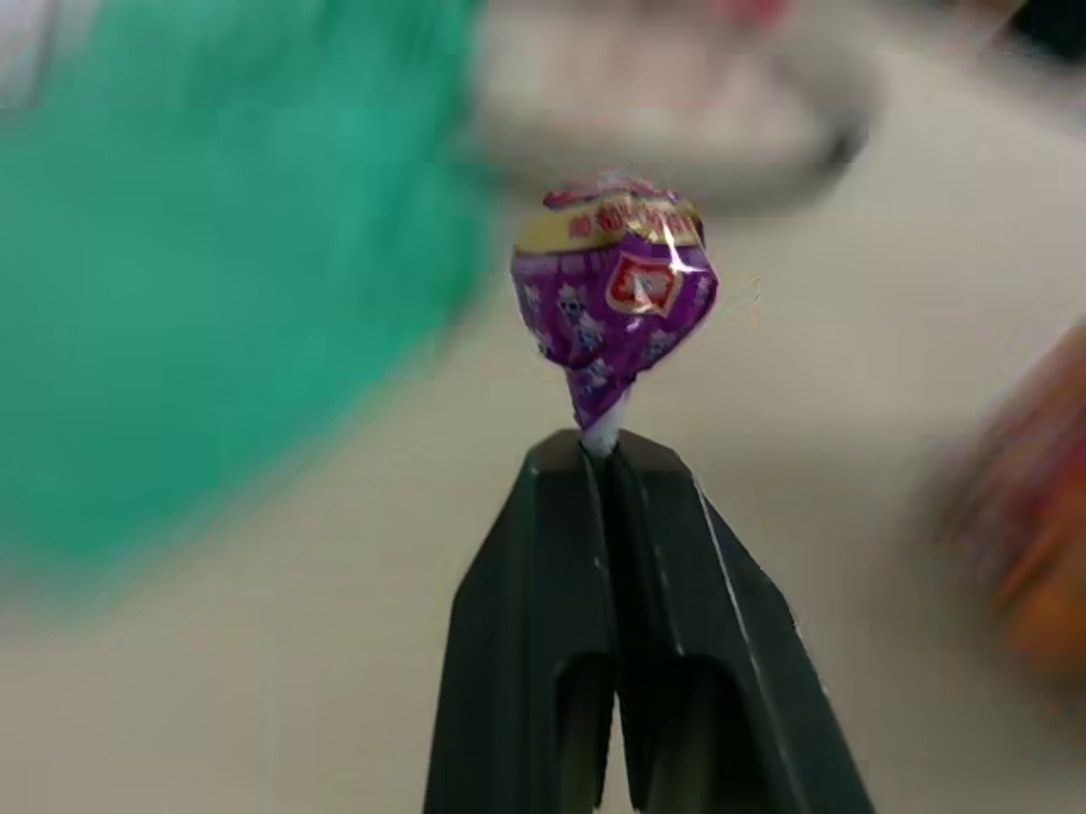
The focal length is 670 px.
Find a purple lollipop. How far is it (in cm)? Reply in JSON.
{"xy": [615, 297], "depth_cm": 8.4}
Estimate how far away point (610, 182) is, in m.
0.09
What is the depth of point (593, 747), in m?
0.06
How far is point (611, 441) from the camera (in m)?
0.09
